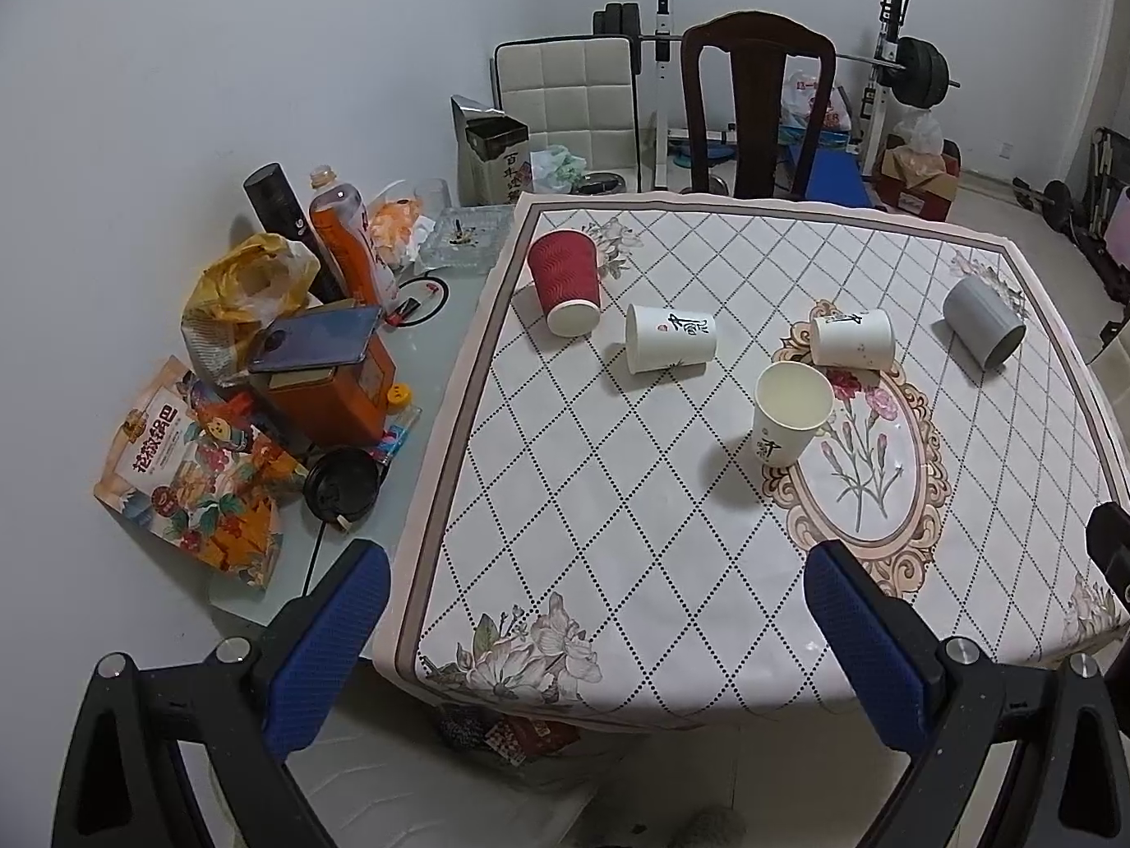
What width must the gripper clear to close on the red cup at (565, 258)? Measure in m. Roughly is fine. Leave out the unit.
0.07
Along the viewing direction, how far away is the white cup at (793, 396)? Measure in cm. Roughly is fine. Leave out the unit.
43
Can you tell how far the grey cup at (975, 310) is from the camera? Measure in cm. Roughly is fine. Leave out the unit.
50
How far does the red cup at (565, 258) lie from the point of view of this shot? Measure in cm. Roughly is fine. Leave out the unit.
57
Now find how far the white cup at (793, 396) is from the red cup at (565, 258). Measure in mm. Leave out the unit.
300
